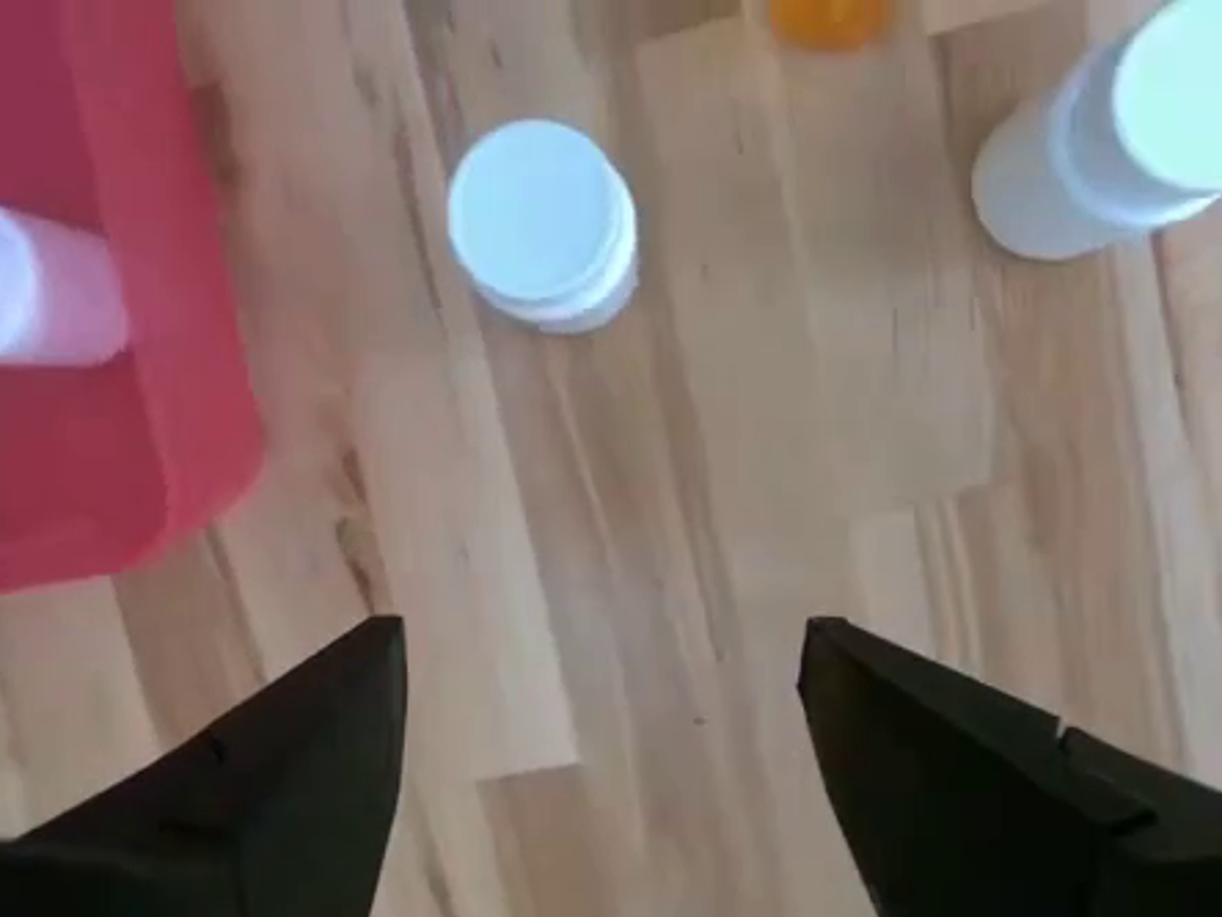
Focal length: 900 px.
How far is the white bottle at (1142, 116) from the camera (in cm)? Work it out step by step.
Physical span ≈ 3.6 cm
Opposite edges: (1104, 51), (1198, 213)
Span in the image = √((1198 − 1104)² + (213 − 51)²) = 187 px
Depth = focal length × physical span / span in the image = 900 × 3.6 / 187 = 17.3 cm
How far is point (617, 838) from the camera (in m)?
0.265
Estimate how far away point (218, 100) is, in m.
0.256
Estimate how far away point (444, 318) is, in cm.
25.4
